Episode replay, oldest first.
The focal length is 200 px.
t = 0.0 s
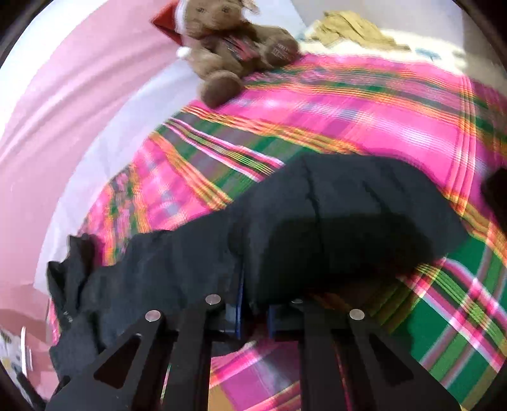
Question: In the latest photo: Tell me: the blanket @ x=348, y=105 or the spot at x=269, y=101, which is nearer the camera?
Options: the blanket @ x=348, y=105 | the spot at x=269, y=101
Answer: the blanket @ x=348, y=105

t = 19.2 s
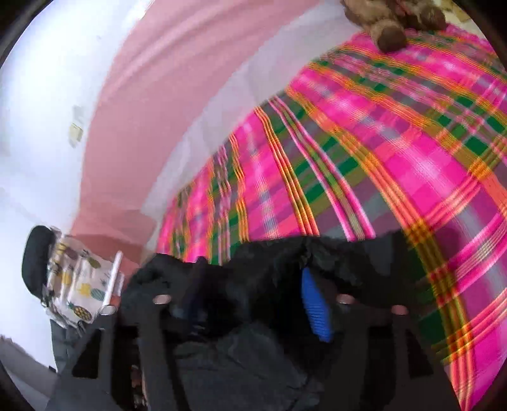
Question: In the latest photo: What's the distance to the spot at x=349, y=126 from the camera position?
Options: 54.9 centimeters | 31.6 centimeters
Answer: 31.6 centimeters

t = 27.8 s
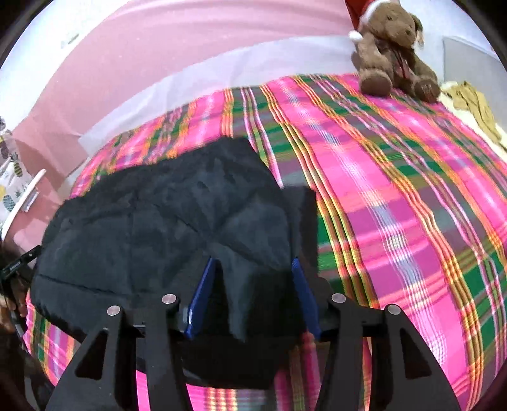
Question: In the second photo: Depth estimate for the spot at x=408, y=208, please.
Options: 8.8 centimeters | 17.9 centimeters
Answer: 17.9 centimeters

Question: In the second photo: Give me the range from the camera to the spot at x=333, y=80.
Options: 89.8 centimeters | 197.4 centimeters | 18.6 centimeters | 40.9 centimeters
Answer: 40.9 centimeters

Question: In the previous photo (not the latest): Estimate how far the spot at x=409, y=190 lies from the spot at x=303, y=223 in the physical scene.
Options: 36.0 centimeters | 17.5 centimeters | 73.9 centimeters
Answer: 17.5 centimeters

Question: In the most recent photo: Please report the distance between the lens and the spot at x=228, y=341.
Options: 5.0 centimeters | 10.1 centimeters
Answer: 10.1 centimeters

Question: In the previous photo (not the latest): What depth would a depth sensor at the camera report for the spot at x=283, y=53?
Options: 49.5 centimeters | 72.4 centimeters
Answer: 49.5 centimeters

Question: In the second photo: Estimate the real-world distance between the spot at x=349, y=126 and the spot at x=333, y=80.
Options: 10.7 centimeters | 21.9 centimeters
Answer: 21.9 centimeters

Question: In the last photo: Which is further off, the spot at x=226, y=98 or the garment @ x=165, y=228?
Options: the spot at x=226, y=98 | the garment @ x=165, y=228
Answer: the spot at x=226, y=98

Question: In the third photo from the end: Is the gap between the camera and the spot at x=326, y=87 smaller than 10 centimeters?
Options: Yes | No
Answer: No

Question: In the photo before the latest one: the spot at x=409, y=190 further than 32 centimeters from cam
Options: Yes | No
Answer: No

